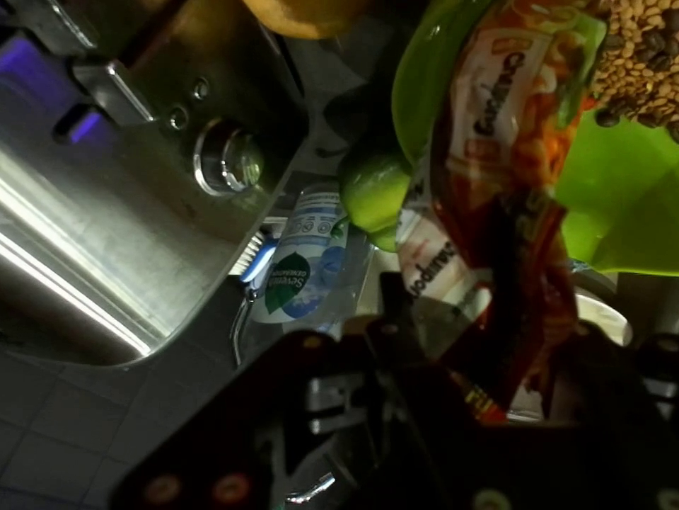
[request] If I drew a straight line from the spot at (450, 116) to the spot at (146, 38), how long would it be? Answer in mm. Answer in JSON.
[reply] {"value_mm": 132}
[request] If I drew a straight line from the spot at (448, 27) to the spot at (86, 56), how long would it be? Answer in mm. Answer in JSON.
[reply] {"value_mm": 125}
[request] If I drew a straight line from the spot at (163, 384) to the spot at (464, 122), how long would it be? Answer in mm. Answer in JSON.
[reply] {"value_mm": 550}
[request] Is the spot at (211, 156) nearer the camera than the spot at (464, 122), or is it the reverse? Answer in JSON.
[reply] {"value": "spot at (464, 122)"}
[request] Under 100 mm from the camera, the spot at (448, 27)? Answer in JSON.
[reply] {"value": false}
